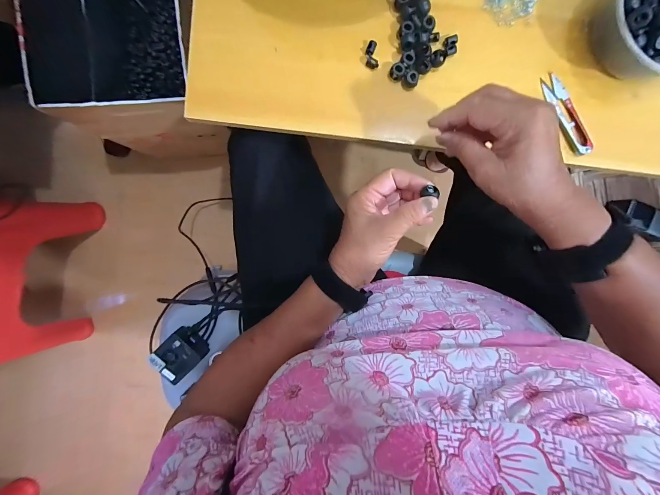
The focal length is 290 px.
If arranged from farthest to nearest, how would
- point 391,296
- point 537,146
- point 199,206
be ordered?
point 199,206 > point 391,296 > point 537,146

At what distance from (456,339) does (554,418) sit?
0.078m

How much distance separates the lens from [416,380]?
208 millimetres

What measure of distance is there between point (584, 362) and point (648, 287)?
0.104 metres

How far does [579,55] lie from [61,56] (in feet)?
2.747

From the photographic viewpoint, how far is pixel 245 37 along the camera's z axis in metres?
0.343

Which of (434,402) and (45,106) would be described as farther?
(45,106)

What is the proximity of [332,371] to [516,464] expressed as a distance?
0.386 ft

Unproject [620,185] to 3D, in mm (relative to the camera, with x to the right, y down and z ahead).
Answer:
(625, -134, 621)

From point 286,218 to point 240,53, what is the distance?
0.210 meters

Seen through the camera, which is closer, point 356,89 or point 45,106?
point 356,89

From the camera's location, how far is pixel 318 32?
1.138ft

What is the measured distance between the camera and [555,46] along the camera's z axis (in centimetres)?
34.2

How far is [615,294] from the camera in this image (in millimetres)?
246

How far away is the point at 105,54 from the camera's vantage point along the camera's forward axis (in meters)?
0.665

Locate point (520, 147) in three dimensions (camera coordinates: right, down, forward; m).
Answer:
(0.150, -0.079, 0.227)

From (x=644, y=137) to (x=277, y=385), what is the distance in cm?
50.7

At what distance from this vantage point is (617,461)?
15.0 centimetres

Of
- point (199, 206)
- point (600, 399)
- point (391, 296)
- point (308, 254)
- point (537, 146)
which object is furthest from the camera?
point (199, 206)

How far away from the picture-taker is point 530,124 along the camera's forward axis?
0.222m

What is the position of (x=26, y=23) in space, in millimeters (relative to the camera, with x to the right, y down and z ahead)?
(-510, -377, 485)

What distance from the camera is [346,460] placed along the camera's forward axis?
0.556 feet

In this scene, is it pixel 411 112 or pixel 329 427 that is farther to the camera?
pixel 411 112
